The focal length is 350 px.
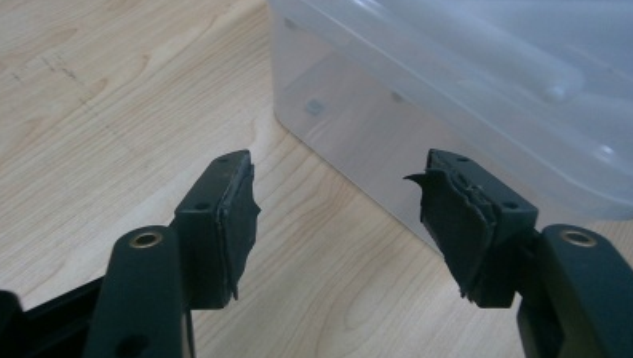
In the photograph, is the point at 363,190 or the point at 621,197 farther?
the point at 363,190

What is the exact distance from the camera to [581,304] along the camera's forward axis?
5.5 cm

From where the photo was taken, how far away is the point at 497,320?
0.18 meters

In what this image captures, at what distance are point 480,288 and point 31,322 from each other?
92 mm

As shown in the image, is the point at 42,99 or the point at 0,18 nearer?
the point at 42,99

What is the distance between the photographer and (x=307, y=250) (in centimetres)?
19.4

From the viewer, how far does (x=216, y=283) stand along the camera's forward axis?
0.08m

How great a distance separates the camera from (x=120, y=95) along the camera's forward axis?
23.3cm

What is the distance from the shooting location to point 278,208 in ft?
0.67

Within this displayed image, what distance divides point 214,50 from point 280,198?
0.13 metres

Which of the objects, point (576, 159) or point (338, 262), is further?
point (338, 262)

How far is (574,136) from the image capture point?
10.3 cm

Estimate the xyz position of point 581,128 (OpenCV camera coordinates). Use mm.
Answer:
(78, -15, 102)

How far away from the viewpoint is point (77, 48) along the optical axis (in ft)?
0.81

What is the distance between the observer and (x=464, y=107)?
0.382ft

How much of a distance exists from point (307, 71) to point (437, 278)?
132 millimetres

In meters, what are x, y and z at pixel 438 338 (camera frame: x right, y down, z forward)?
(0.063, 0.082, 0.177)

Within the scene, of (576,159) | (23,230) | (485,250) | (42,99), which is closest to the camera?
(485,250)

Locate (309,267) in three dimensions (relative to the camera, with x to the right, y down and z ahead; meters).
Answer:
(-0.004, 0.049, 0.189)

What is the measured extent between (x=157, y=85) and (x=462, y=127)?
0.673ft

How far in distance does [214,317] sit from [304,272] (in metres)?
0.05

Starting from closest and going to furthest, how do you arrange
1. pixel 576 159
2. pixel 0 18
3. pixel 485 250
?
pixel 485 250
pixel 576 159
pixel 0 18

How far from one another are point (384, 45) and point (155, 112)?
0.17m
